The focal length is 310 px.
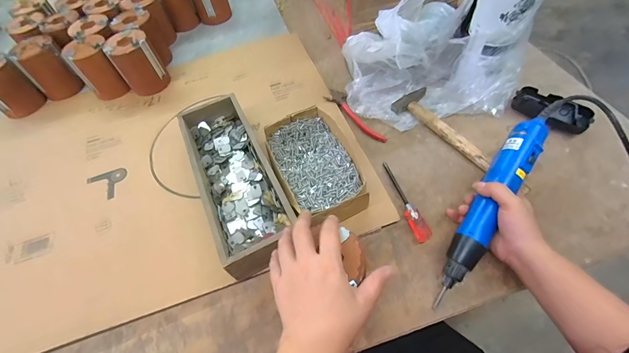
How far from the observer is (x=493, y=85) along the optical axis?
1.656ft

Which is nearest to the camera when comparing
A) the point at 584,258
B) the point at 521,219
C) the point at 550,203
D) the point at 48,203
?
the point at 521,219

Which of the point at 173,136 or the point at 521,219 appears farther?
the point at 173,136

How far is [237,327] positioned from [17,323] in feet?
0.948

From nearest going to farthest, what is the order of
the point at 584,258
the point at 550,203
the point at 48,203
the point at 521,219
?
1. the point at 521,219
2. the point at 584,258
3. the point at 550,203
4. the point at 48,203

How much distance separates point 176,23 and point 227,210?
0.542 m

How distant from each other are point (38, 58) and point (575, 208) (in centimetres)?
92.3

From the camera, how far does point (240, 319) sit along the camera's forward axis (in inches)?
15.45

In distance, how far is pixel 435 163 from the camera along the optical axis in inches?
19.13

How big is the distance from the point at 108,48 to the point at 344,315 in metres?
0.611

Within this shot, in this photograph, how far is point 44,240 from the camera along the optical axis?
18.38 inches

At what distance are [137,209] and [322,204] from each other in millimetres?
289

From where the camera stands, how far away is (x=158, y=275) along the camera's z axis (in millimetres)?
427

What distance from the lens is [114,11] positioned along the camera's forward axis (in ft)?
2.107

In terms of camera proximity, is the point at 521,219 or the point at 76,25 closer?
the point at 521,219

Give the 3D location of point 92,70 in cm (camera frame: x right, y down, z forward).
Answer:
(-40.9, -19.7, 57.5)

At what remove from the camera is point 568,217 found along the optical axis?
424mm

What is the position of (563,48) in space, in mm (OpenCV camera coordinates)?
(1189, -613, 1458)

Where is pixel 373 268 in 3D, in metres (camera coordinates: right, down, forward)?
(0.078, 0.120, 0.413)

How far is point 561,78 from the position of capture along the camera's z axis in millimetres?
554

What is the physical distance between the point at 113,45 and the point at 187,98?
0.498 feet

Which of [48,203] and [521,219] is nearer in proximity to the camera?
[521,219]

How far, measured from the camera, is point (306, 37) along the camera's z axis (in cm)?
69.3
